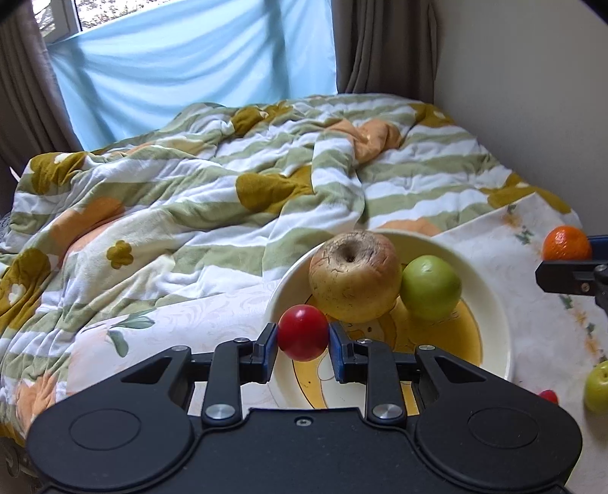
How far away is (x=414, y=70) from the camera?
39.35 inches

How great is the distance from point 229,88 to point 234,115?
1.115ft

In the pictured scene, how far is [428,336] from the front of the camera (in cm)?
21.0

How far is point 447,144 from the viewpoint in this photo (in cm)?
70.2

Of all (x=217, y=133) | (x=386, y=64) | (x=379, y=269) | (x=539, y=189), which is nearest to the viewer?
(x=379, y=269)

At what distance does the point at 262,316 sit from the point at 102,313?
1.459ft

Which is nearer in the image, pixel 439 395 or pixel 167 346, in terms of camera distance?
pixel 439 395

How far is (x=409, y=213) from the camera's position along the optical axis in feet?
1.748

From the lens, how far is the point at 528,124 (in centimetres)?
60.3

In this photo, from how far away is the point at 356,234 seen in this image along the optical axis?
0.686ft

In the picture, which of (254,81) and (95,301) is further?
(254,81)

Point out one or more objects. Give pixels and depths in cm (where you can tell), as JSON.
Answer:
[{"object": "wall", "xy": [532, 76]}, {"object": "wrinkled yellow apple", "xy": [355, 275], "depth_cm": 18.7}, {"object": "small red fruit", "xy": [548, 396]}, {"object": "green apple", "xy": [431, 286], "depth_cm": 19.2}, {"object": "cream bowl", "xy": [490, 304], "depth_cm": 19.8}]

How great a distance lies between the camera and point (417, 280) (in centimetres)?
19.7

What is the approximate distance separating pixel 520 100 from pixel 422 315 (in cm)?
91.4

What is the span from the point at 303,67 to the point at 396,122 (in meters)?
0.642

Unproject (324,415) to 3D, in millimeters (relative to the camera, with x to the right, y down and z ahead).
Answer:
(5, 36, 62)

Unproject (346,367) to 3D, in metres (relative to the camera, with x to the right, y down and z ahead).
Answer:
(0.015, 0.037, 0.098)

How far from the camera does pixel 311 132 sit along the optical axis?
766 mm
